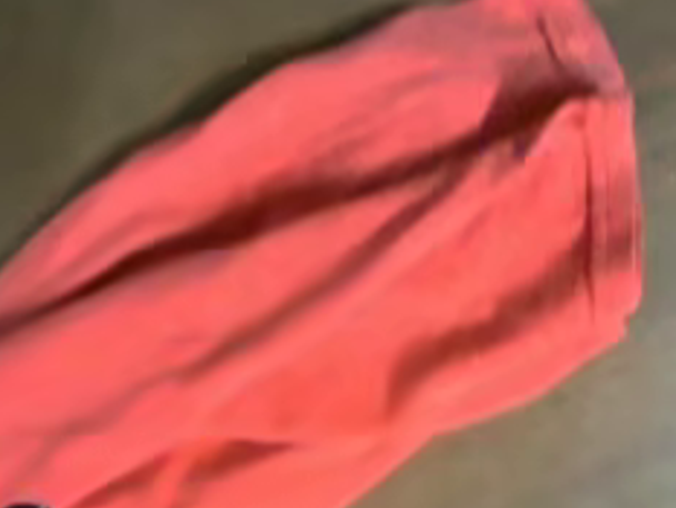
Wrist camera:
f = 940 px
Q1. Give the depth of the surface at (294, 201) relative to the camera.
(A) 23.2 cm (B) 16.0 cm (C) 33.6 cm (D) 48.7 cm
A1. (C)

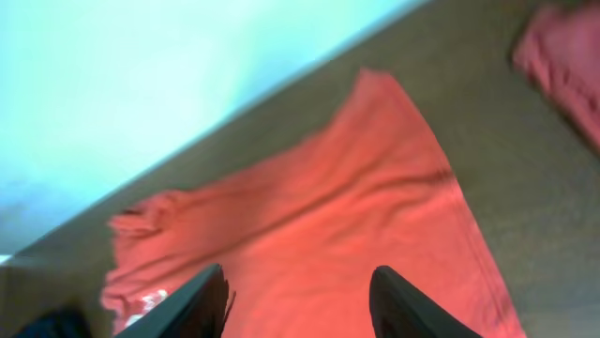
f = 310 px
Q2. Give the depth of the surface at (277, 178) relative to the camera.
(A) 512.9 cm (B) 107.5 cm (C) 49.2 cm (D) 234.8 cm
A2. (C)

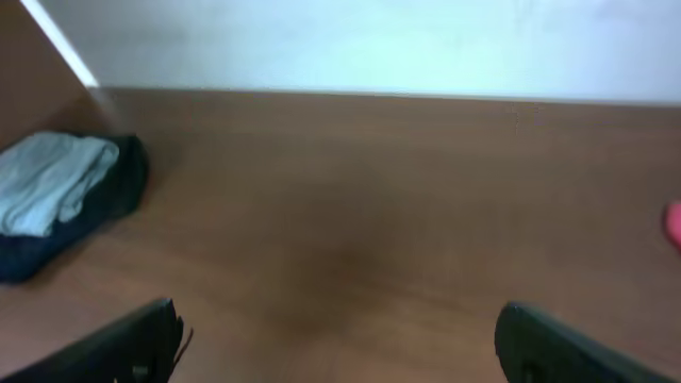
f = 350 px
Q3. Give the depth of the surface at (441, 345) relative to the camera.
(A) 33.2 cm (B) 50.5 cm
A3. (A)

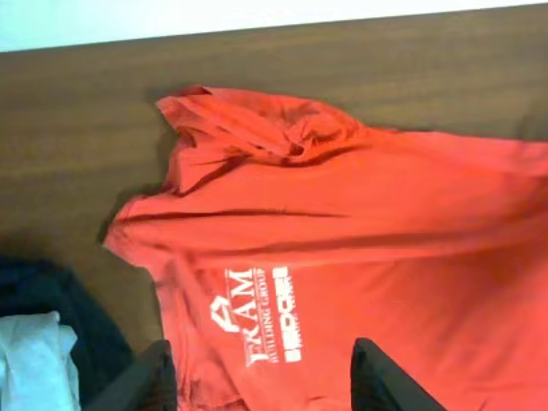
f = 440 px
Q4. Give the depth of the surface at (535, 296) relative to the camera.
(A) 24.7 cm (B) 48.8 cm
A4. (B)

